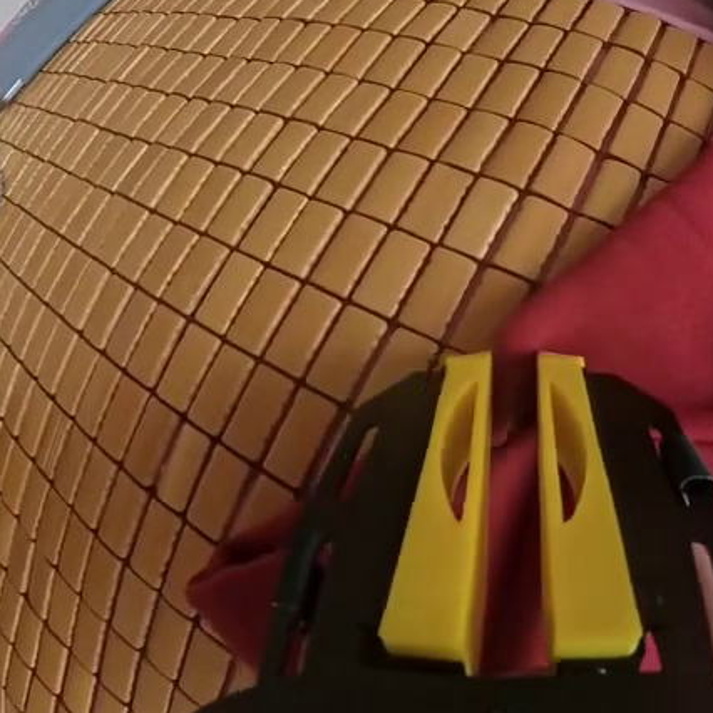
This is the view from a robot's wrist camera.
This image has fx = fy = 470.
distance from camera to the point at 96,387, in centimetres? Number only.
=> 24
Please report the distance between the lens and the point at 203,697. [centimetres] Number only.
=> 18
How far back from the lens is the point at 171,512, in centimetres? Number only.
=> 21
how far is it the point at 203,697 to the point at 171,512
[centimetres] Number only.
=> 8
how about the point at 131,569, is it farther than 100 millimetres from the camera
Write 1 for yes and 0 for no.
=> 1
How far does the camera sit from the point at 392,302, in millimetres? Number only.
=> 197
